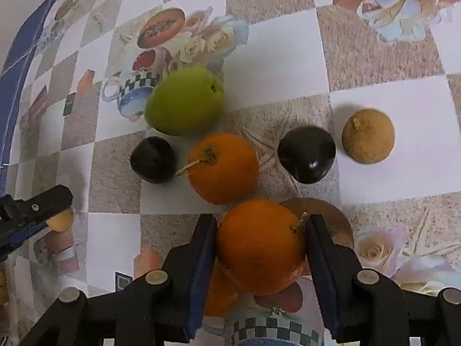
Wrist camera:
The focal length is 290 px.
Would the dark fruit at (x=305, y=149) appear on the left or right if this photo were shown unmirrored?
Right
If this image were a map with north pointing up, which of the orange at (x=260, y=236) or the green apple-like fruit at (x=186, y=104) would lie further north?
The green apple-like fruit
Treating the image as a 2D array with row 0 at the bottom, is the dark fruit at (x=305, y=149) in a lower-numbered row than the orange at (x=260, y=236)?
No
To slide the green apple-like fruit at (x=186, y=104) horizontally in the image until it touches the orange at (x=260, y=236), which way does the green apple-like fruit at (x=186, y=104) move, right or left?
Right
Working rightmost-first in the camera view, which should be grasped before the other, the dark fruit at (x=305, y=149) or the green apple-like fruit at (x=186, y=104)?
The dark fruit
